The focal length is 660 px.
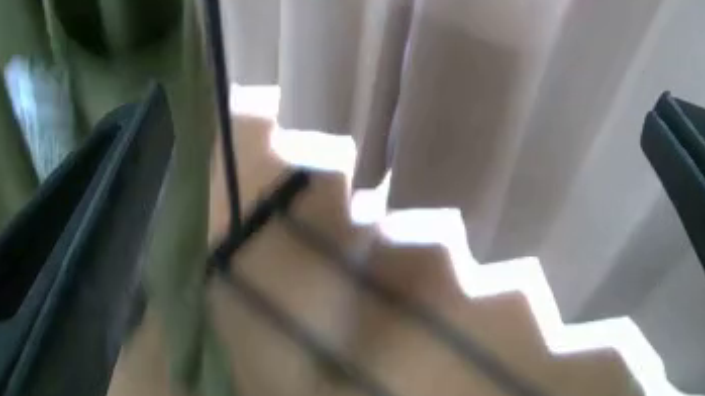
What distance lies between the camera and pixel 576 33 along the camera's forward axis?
0.733 metres

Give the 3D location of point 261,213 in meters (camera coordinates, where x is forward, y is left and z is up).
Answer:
(1.213, 0.163, -0.025)

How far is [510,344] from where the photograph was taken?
43.06 inches

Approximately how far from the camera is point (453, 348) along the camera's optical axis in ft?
3.580

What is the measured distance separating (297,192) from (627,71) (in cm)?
66.4

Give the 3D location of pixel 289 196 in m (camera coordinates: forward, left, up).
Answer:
(1.230, 0.114, 0.004)

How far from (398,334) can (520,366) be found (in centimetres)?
20.0

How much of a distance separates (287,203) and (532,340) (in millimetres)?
488

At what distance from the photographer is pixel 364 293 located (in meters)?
1.138

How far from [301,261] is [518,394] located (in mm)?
416

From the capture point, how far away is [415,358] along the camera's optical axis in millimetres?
1085

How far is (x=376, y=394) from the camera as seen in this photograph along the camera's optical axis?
1.060 meters

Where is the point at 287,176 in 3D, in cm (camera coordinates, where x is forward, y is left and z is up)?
(125.3, 12.0, 4.2)

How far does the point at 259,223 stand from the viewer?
1204 mm

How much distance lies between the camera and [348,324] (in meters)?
1.115

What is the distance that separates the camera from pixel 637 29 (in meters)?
0.687
